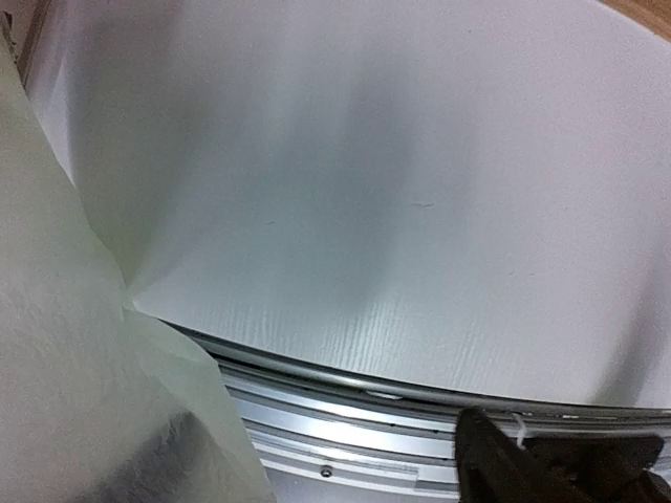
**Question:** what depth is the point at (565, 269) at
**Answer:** 26.5 centimeters, roughly.

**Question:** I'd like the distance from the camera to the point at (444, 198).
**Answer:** It's about 27.4 centimeters away.

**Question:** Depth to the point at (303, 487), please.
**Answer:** It's 30.0 centimeters away.

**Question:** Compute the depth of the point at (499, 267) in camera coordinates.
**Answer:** Around 27.3 centimeters.

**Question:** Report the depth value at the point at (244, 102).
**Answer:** 28.7 centimeters or so.

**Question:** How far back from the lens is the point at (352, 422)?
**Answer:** Approximately 29.0 centimeters.

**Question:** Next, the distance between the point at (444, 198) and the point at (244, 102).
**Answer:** Around 18.5 centimeters.

